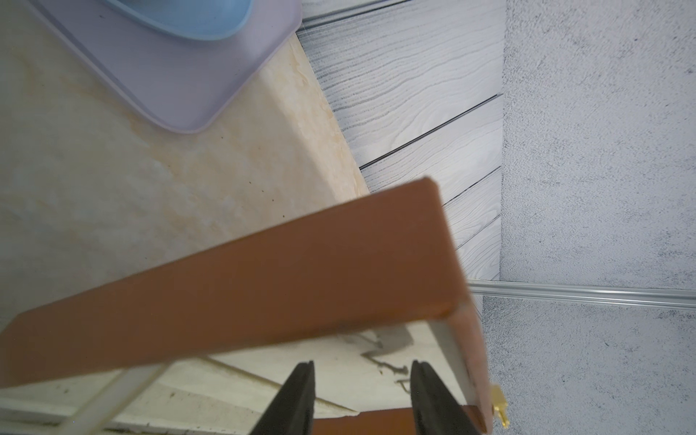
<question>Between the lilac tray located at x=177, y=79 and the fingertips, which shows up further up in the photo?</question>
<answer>the lilac tray located at x=177, y=79</answer>
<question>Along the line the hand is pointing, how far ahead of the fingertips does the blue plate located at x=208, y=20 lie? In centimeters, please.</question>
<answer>19.0 centimeters</answer>
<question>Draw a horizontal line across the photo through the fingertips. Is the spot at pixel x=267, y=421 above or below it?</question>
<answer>below</answer>
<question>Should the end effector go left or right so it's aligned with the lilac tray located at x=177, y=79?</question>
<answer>left</answer>
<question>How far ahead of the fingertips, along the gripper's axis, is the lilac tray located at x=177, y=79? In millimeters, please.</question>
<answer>158 millimeters</answer>
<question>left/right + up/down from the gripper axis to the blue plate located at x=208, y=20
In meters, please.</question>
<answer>0.121 meters left, then 0.141 meters up</answer>
